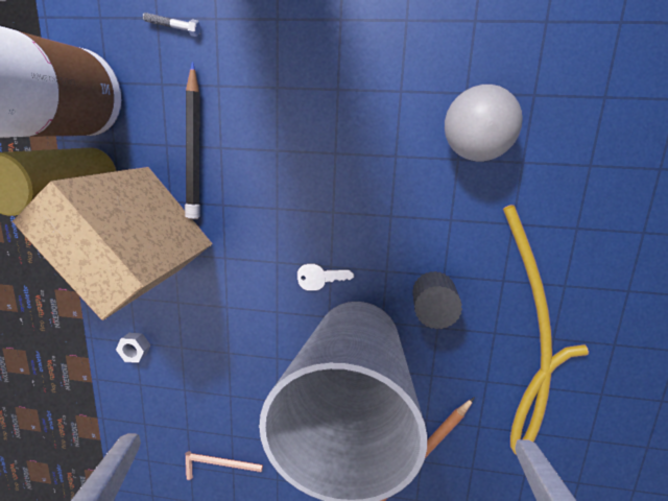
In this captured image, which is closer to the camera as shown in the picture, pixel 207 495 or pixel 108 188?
pixel 108 188

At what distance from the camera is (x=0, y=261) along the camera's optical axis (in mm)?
1447

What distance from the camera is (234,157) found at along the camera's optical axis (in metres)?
0.269

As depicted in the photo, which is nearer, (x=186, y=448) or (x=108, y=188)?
(x=108, y=188)

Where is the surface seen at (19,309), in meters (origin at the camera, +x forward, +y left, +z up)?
(1.494, 1.143, -0.214)

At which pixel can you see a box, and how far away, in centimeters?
(112, 235), 21.1 centimeters

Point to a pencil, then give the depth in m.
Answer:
(192, 146), 0.262 m

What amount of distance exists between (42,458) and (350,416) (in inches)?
79.35

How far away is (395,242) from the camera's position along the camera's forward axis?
270 millimetres

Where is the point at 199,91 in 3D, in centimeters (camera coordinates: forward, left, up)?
(26.0, 8.5, 10.1)

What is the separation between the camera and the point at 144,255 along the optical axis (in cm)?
22.2

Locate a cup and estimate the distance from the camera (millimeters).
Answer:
(347, 411), 262 millimeters

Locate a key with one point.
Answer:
(319, 276)

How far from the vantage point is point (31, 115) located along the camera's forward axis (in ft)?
0.673

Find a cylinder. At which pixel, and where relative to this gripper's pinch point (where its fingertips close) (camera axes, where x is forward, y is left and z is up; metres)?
(43, 169), offset (0.122, 0.157, 0.092)

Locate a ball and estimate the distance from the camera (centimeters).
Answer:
(483, 122), 20.6 centimeters

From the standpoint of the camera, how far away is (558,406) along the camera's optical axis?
0.938 feet

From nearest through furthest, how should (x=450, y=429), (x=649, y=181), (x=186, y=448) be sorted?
(x=649, y=181), (x=450, y=429), (x=186, y=448)

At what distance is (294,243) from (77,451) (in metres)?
1.880

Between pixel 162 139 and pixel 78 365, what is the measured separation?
158.9 cm

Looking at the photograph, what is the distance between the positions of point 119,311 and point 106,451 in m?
0.138

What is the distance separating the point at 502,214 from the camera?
0.255 meters

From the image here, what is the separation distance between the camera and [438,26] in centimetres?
23.2
